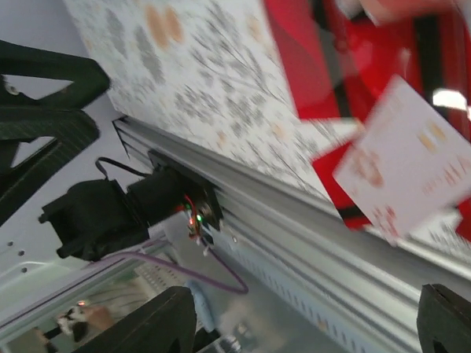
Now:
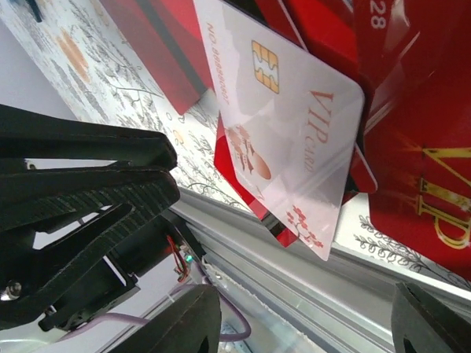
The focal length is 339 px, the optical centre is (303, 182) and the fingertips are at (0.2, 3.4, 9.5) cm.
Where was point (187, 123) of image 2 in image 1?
[300, 128]
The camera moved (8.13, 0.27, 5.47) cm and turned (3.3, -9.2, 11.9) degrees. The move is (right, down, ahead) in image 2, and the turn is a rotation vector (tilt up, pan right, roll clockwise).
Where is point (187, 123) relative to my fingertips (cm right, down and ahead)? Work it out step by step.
In image 1: (300, 128)
Lens distortion: small
Corrected for the turn = (300, 128) rotated by (-3.3, 9.2, -11.9) degrees = (345, 143)
Disparity in x = 345 - 187 = 158 px
Pixels from centre = 345 - 303 = 42 px
Depth = (focal length * move right - pixels from centre * move ahead) / disparity = (339 * 8.13 - 42 * 5.47) / 158 = (2756.07 - 229.74) / 158 = 2526.33 / 158 = 16.0 cm
Right of the camera = (x - centre x) * depth / focal length = (187 - 303) * 16.0 / 339 = -5.5 cm
Down from the camera = (y - centre y) * depth / focal length = (123 - 182) * 16.0 / 339 = -2.8 cm
Offset = (right, down, depth) - fingertips = (-5.5, -2.8, 16.0) - (0.2, 3.4, 9.5) = (-5.7, -6.2, 6.5) cm
Between the fingers? no
